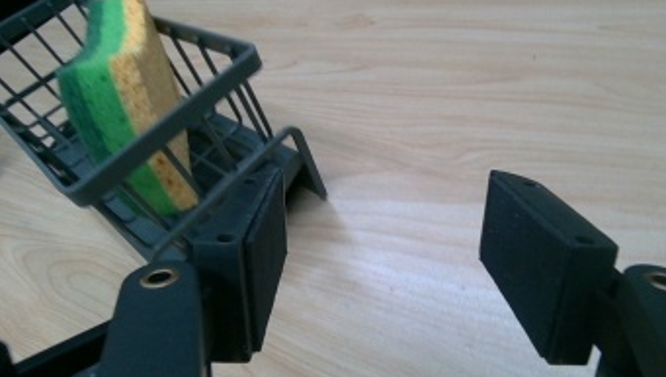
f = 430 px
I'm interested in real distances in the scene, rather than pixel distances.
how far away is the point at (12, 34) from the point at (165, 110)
210 millimetres.

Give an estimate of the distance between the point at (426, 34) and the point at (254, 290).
309 millimetres.

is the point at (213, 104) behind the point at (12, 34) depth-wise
Nope.

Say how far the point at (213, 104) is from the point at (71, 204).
211 millimetres.

